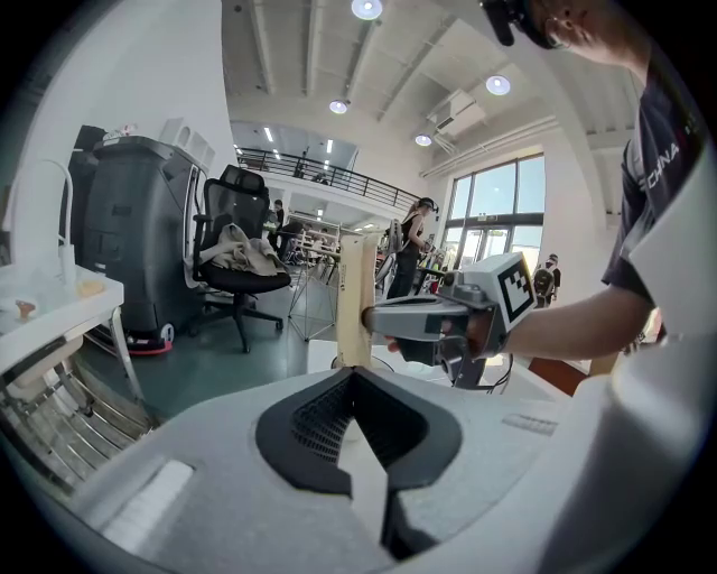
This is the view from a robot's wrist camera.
the office chair at (242, 280) to the point at (391, 321) dist = 0.9 m
lens-to-point at (445, 197) distance = 4.9 m
the office chair at (242, 280) depth estimate = 0.8 m
